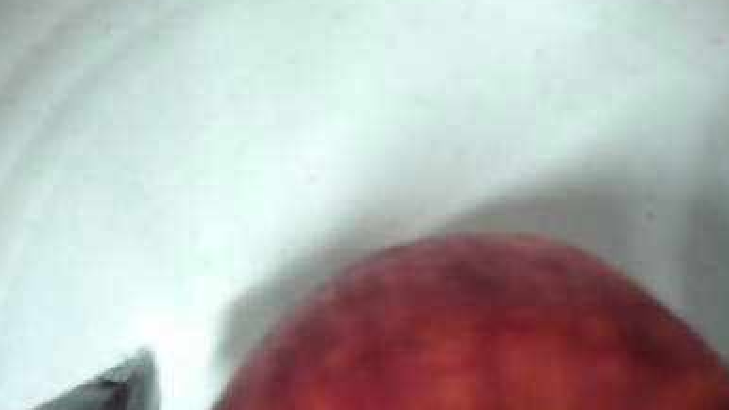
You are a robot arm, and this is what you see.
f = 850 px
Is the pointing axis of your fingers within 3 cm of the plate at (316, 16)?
No
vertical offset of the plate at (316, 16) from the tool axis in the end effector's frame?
Up 5.3 cm
